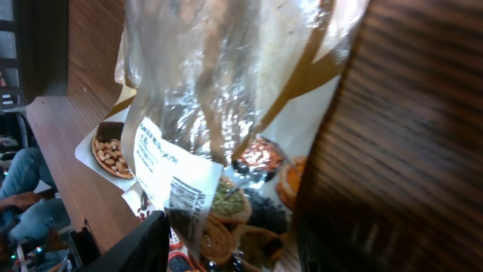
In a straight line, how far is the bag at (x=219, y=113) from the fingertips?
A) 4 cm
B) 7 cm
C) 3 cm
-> A
